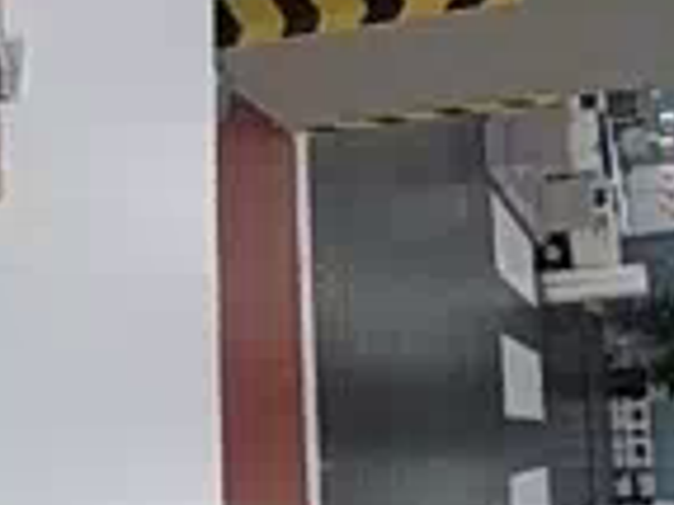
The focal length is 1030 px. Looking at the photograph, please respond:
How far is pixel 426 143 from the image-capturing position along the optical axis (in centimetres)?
505.7

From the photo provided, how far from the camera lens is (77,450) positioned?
1.404ft

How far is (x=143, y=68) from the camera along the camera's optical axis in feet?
1.695

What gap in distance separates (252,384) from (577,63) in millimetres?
1162

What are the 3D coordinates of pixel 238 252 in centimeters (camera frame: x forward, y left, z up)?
(264.9, 25.0, -0.3)

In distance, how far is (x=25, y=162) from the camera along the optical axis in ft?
1.369

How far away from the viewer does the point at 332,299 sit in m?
3.375

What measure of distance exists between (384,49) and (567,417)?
27.145 feet

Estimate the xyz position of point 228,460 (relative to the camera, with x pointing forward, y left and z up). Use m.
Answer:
(2.473, 0.260, -0.504)

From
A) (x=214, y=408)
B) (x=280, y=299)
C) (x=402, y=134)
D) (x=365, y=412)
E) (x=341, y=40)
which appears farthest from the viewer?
(x=402, y=134)

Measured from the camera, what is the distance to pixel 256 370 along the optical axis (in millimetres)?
2708

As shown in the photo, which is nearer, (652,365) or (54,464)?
(54,464)

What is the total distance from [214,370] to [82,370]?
12.2 cm

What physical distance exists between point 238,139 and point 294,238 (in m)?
0.459

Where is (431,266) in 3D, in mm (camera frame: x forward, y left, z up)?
(4873, -454, -72)

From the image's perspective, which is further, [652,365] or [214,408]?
[652,365]

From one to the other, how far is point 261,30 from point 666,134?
9.812 meters

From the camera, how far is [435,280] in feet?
16.404

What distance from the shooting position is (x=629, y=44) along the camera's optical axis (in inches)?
96.47

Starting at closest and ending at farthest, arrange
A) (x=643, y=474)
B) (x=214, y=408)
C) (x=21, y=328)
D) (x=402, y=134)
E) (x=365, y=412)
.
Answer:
(x=21, y=328) < (x=214, y=408) < (x=365, y=412) < (x=402, y=134) < (x=643, y=474)

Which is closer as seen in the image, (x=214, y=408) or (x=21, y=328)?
(x=21, y=328)

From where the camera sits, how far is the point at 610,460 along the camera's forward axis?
1124.3cm

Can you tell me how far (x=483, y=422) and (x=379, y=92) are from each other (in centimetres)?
352.0
